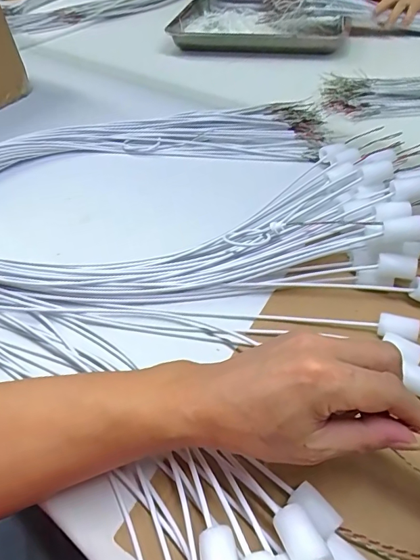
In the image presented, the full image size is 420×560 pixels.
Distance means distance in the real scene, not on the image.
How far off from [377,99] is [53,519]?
0.723 metres

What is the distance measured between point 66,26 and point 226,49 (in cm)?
48.8

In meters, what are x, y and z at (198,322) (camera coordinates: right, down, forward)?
(-0.011, 0.042, 0.417)

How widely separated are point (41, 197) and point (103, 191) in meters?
0.094

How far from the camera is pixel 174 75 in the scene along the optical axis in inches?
36.75

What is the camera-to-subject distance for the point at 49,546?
424 millimetres

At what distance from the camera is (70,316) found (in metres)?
0.423

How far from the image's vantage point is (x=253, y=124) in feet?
2.155

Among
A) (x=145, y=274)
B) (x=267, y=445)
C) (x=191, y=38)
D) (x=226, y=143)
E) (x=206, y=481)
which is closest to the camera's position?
(x=267, y=445)

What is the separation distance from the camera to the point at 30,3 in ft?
3.975

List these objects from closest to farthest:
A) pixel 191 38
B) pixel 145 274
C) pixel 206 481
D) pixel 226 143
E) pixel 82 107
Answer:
pixel 206 481 < pixel 145 274 < pixel 226 143 < pixel 82 107 < pixel 191 38

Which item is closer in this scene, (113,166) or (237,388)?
(237,388)

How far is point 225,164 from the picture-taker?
641 mm

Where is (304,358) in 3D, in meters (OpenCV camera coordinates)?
(0.054, 0.044, 0.244)

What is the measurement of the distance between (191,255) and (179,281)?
0.038 m

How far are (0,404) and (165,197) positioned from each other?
453mm

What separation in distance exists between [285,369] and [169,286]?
0.217 m

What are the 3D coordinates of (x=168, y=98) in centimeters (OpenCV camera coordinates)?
(-8.0, -34.5, 80.9)

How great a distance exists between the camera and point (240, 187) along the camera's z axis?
66.7 centimetres

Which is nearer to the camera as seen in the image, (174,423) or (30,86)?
(174,423)

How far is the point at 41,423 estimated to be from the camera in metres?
0.278

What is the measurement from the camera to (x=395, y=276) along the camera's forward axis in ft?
1.342

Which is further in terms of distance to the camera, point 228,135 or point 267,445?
point 228,135
